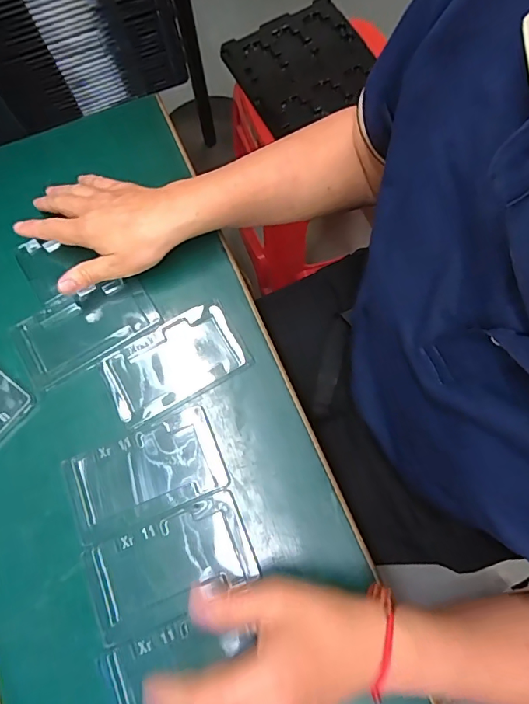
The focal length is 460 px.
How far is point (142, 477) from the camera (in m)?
0.381
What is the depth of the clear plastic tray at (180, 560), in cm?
36.2
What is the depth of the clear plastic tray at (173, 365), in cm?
41.4
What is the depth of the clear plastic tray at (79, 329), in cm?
42.9
